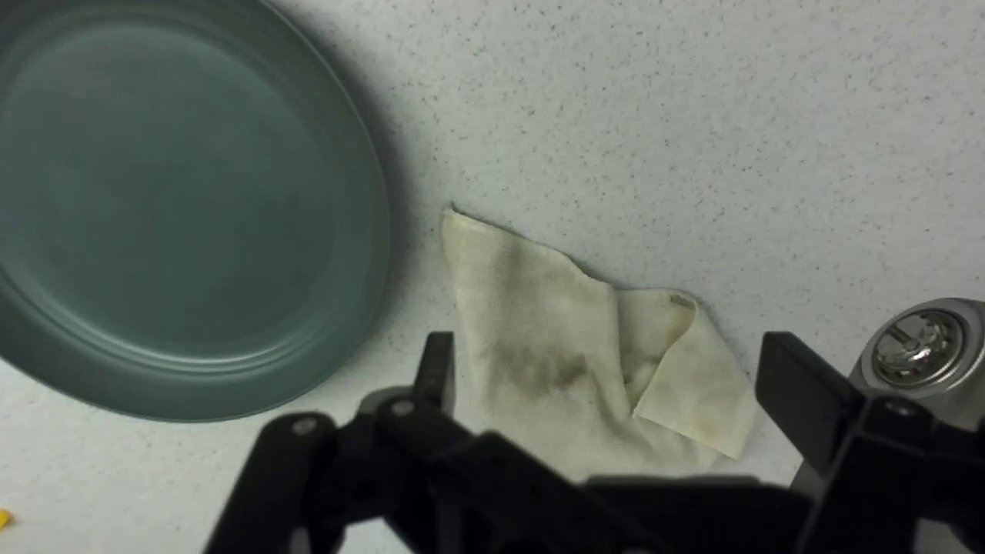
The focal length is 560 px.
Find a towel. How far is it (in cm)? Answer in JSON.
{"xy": [610, 385], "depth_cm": 34.6}
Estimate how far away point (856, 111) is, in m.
0.28
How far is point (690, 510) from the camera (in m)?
0.09
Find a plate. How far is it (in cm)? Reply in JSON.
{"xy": [196, 224], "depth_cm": 31.0}
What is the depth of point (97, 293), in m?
0.33
